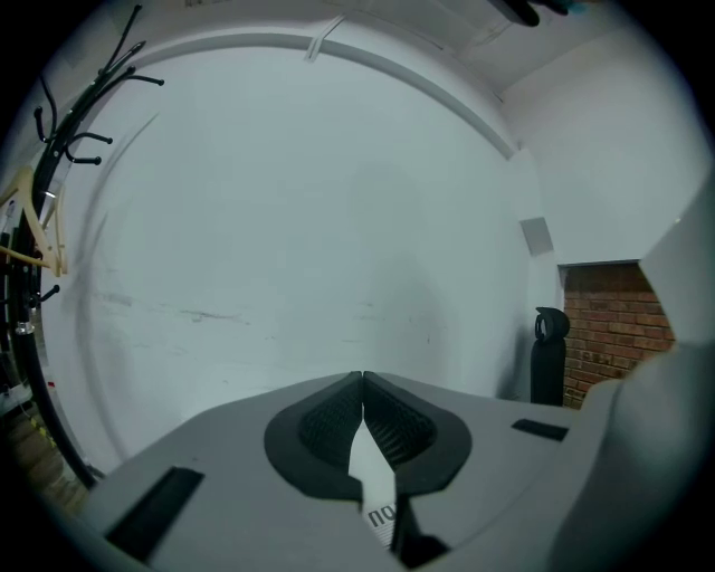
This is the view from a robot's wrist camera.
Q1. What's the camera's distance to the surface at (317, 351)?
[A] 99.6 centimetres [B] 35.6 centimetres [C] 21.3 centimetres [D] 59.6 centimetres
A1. B

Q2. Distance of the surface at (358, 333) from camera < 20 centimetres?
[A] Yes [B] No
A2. B

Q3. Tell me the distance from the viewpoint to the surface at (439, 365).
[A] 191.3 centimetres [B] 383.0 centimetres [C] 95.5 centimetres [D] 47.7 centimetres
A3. D

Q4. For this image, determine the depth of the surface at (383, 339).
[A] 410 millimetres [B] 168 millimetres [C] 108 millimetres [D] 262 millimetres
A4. A

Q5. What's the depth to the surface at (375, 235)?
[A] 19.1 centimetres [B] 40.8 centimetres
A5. B

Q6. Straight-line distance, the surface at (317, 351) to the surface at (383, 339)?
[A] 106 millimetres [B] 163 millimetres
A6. B

